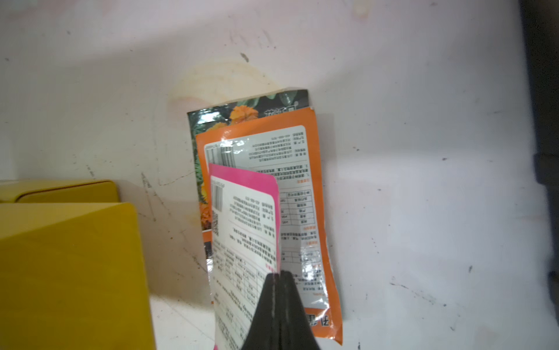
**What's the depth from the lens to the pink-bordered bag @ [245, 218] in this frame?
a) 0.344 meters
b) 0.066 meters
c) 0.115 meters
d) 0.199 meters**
c

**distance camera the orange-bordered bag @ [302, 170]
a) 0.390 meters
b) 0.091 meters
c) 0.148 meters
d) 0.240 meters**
c

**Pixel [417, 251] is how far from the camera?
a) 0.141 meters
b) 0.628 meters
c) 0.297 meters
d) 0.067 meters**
a

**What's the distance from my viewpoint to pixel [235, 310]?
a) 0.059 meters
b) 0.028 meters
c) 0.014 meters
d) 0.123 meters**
d

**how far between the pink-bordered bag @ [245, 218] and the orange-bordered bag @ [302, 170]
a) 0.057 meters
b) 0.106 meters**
a

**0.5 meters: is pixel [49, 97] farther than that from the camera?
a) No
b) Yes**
a

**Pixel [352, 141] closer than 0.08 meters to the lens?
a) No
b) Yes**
a

